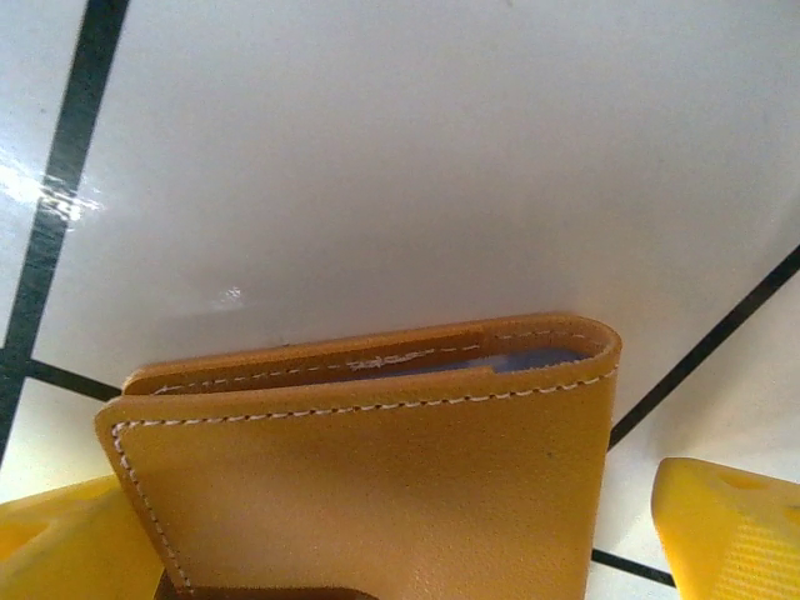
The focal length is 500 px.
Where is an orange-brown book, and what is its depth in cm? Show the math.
Pixel: (375, 475)
Edges: (106, 456), (604, 456)
Span in pixels = 604 - 106 = 498 px
Actual span ≈ 7.4 cm
Distance from the camera = focal length · actual span / span in pixels = 500 · 7.4 / 498 = 7.4 cm
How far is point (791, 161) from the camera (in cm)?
6.9
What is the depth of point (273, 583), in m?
0.087
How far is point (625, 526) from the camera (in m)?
0.110
